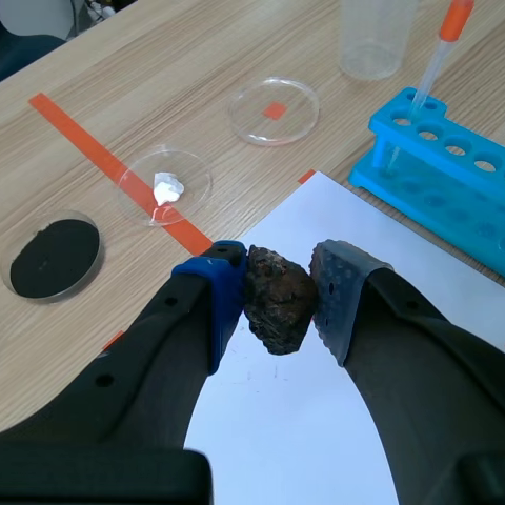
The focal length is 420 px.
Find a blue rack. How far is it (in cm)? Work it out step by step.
Position in the image: (468, 213)
Edge pixels: (436, 233), (493, 142)
Size in the image = √((493 − 436)² + (233 − 142)²) = 107 px
Actual size ≈ 7.6 cm
Depth = focal length × actual size ÷ size in the image = 420 × 7.6 ÷ 107 = 29.8 cm
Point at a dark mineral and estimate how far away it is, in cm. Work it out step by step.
Position in the image: (282, 295)
Edge pixels: (277, 354), (284, 257)
Size in the image = √((284 − 277)² + (354 − 257)²) = 97 px
Actual size ≈ 3.4 cm
Depth = focal length × actual size ÷ size in the image = 420 × 3.4 ÷ 97 = 14.7 cm
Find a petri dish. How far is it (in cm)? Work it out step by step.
Position in the image: (275, 110)
Edge pixels: (229, 111), (318, 111)
Size in the image = 318 − 229 = 89 px
Actual size ≈ 9.1 cm
Depth = focal length × actual size ÷ size in the image = 420 × 9.1 ÷ 89 = 42.9 cm
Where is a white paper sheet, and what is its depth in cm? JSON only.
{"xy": [282, 425], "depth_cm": 27.2}
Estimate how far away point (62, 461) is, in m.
0.051
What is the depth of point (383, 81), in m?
0.431
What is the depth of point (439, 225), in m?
0.323
